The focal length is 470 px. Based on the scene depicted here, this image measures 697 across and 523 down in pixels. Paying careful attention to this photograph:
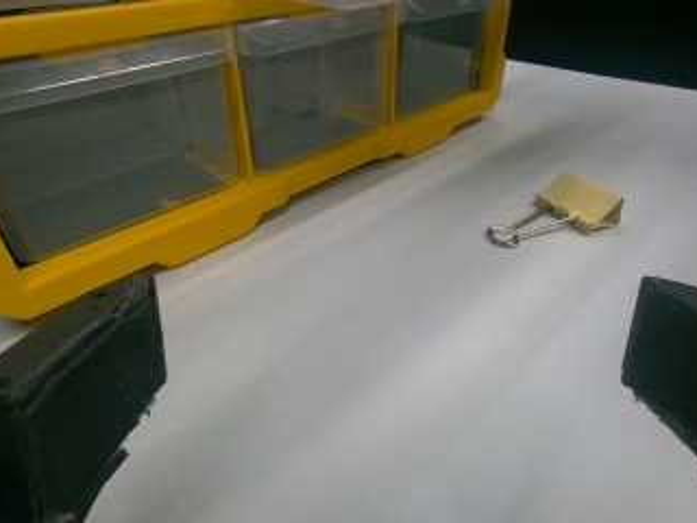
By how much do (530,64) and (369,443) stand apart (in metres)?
0.531

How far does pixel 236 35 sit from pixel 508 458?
213 millimetres

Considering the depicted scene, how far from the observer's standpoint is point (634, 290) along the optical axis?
0.758 feet

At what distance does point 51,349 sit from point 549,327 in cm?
19.7

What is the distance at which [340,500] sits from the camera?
151 millimetres

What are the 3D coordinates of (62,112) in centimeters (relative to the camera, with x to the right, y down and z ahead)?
(-11.4, -5.9, 18.7)

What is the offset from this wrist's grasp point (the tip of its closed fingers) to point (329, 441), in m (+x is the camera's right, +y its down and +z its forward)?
(-0.017, 0.056, 0.054)

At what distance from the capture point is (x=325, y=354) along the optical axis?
200 millimetres

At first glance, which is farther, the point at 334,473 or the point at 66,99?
the point at 66,99

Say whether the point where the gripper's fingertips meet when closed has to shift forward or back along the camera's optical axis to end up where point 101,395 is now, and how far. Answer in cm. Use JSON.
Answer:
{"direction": "back", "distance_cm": 4.2}

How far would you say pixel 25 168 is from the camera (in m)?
0.187

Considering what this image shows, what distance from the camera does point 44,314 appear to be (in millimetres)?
217

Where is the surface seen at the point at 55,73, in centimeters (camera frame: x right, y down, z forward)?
(-10.9, -7.0, 17.5)

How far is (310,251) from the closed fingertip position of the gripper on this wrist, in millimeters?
150

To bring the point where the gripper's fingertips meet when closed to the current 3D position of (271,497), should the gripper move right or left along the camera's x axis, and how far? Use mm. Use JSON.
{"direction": "left", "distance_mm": 35}

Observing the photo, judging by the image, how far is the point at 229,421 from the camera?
17.4 cm

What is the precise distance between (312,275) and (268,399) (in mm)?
77

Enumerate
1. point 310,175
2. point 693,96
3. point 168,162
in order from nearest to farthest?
point 168,162, point 310,175, point 693,96

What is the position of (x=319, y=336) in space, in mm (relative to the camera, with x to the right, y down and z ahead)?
(-13, 33, 208)

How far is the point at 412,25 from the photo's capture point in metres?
0.312

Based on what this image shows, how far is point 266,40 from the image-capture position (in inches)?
8.96

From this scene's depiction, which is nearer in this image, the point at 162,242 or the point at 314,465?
the point at 314,465

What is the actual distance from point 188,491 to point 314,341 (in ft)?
0.251

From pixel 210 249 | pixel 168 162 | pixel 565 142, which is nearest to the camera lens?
pixel 168 162

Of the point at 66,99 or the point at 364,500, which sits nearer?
the point at 364,500

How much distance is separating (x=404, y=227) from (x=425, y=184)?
5.7 centimetres

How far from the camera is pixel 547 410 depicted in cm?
17.7
